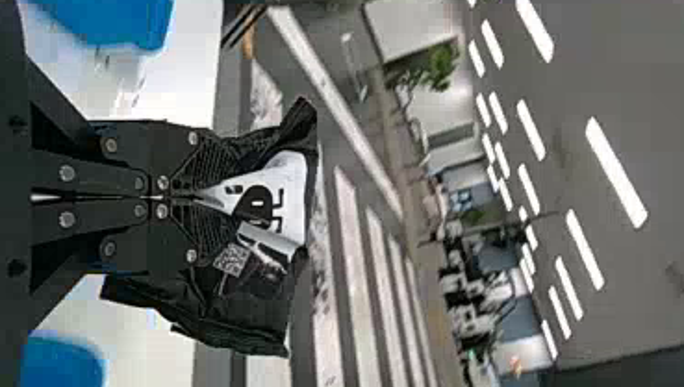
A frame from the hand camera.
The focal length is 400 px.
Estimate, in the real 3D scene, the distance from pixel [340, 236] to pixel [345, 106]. 239.0 cm
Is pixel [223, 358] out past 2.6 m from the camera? no
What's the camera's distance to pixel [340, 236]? 361.3 cm
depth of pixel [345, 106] 542.7 cm
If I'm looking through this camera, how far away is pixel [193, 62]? 66.9 cm
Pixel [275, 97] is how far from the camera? 308.6 cm
